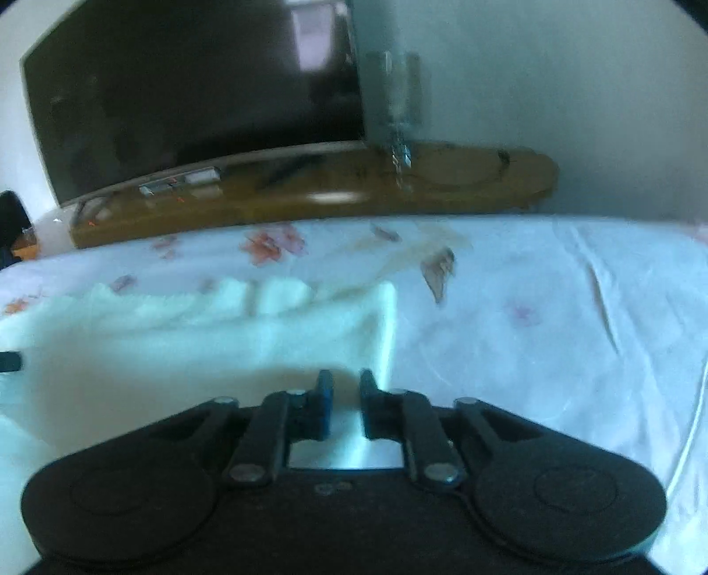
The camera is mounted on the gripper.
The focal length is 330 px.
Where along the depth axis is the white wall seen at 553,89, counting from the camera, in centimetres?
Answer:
Around 66.3 cm
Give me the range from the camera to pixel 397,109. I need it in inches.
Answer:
Around 27.9 in
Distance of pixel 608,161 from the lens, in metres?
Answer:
Around 0.736 m
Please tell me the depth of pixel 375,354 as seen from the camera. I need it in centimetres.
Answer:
Around 17.7 cm
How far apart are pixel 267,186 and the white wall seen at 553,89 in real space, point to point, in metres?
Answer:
Around 0.857 m
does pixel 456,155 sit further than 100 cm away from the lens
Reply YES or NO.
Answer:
NO
